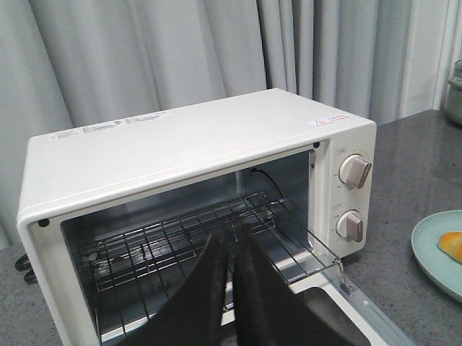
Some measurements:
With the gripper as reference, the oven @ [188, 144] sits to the left.
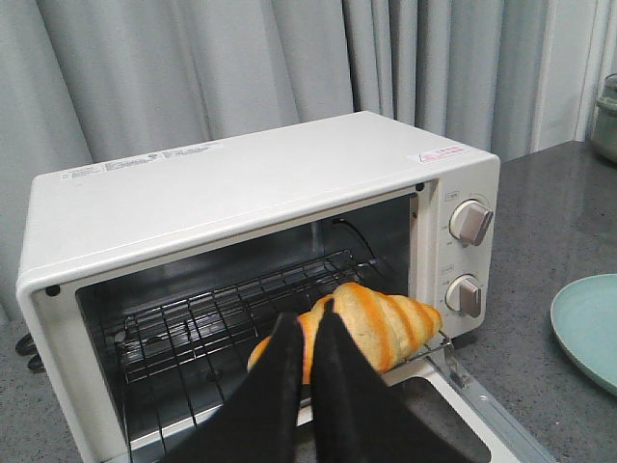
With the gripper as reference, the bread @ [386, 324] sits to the right.
